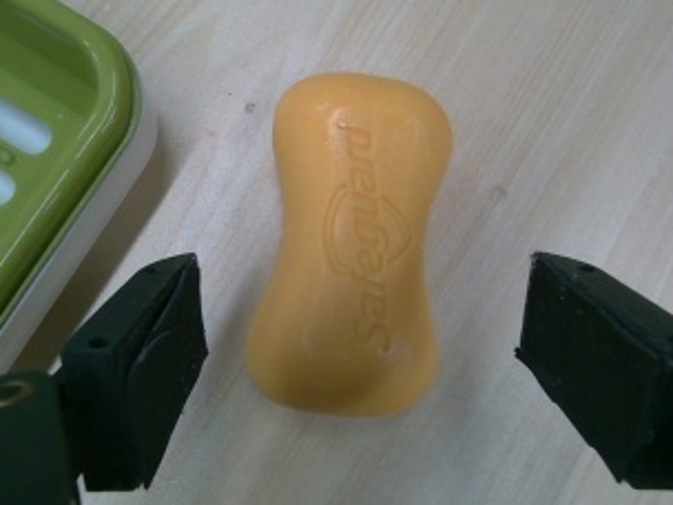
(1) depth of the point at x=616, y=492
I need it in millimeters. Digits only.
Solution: 156
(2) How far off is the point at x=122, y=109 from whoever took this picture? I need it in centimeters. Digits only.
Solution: 11.2
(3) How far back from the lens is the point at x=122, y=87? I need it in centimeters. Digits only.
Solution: 11.2
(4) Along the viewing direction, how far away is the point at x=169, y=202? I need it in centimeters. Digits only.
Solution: 14.5
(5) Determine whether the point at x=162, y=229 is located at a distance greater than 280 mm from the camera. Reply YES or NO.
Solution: NO
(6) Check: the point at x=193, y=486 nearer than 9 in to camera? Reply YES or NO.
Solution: YES
